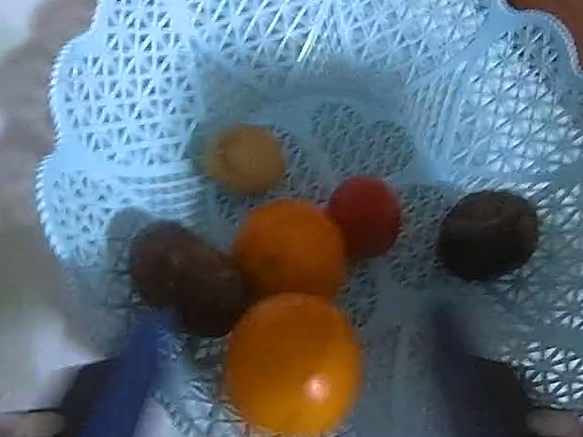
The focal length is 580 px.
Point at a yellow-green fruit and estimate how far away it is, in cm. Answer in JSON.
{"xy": [245, 160], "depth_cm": 20.1}
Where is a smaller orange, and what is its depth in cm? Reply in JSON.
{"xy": [288, 246], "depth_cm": 18.0}
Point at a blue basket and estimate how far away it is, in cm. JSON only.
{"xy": [387, 58], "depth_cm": 25.2}
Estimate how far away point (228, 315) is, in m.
0.160
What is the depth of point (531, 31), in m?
0.232
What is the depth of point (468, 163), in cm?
24.4
